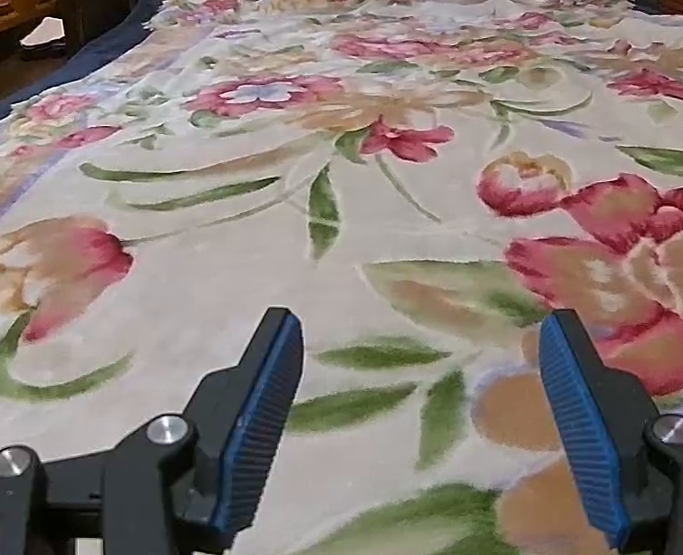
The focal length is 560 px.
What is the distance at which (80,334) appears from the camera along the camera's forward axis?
0.299 metres

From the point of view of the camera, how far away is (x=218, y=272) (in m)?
0.349

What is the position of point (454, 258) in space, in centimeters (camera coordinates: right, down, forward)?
(7.1, -1.2, 35.0)

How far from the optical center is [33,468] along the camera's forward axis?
7.5 centimetres

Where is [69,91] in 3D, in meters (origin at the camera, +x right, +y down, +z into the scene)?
(-0.443, -0.271, 0.777)

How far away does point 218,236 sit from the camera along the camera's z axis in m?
0.385

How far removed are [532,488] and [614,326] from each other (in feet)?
0.382

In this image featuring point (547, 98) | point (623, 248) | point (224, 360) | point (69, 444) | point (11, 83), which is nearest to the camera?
point (69, 444)

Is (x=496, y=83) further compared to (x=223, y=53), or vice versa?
(x=223, y=53)

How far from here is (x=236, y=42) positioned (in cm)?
100.1

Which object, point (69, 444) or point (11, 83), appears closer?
point (69, 444)

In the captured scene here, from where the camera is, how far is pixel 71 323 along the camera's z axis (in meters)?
0.306

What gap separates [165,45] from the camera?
1.044 metres

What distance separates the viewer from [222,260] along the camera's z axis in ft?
1.178

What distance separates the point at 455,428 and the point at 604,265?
0.536ft

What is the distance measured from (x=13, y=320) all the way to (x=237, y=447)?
0.970ft

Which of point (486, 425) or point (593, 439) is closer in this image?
point (593, 439)

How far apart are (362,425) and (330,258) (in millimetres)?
141

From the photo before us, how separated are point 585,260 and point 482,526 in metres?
0.204

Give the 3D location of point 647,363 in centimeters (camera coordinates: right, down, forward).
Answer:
(15.1, 4.9, 24.9)

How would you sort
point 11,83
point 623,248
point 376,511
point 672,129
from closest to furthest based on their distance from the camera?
1. point 376,511
2. point 623,248
3. point 672,129
4. point 11,83

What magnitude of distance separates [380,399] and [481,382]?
0.159 feet

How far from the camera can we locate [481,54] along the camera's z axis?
822 mm
